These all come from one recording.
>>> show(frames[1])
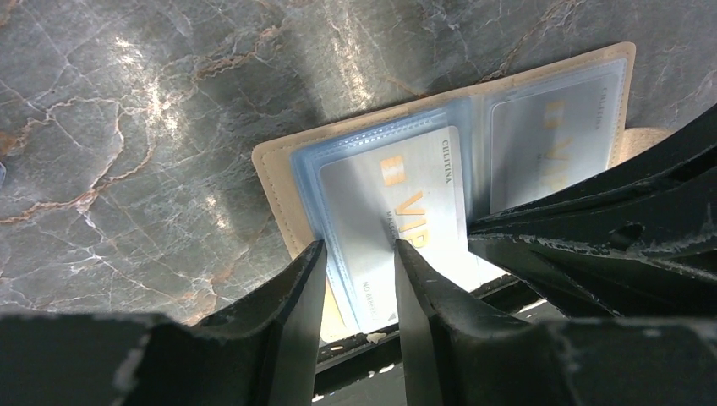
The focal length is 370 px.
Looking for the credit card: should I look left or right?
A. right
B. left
A
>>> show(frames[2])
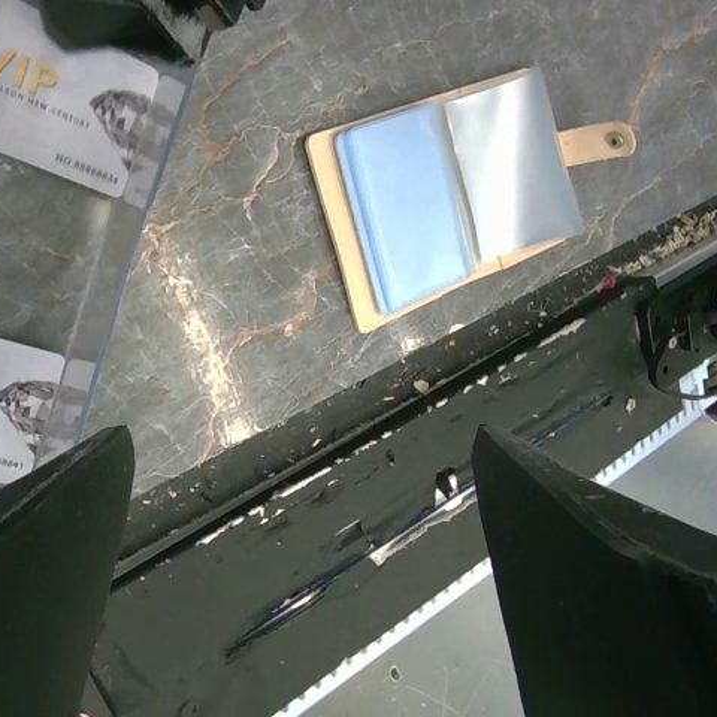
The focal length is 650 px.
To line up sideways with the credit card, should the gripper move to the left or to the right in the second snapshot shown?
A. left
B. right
A
